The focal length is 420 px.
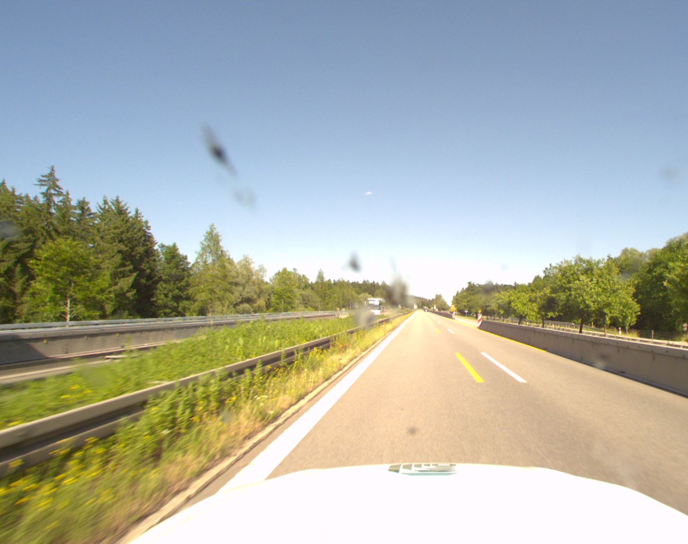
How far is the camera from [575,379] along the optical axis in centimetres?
801

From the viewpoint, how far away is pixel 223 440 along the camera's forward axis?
4.49m

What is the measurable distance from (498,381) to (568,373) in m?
2.19

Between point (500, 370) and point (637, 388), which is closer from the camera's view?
point (637, 388)

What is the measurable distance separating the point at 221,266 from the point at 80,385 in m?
40.3

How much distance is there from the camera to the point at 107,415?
3.81 m

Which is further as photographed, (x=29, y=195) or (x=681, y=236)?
(x=681, y=236)

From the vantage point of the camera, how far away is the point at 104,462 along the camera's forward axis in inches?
133

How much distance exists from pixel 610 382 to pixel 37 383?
29.5ft

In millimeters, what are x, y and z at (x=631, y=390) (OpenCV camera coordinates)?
(5252, 2123, 6662)

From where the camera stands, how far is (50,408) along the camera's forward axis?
3.64 meters

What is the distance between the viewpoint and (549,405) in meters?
5.93

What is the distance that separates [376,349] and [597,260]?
20990 millimetres

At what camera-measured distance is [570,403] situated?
19.6 ft

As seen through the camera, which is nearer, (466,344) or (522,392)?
(522,392)

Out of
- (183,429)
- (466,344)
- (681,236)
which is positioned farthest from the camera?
(681,236)

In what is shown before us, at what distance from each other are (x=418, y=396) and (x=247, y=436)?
336cm

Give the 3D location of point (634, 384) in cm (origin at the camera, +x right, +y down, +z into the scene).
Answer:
(570, 217, 717)

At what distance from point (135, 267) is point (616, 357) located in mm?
71048

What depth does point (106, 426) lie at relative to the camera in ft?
12.4

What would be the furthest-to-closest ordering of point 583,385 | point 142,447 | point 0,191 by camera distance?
point 0,191 → point 583,385 → point 142,447

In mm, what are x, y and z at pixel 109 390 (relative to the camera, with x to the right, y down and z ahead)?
(-2275, 1192, 4561)

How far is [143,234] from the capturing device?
7521 centimetres
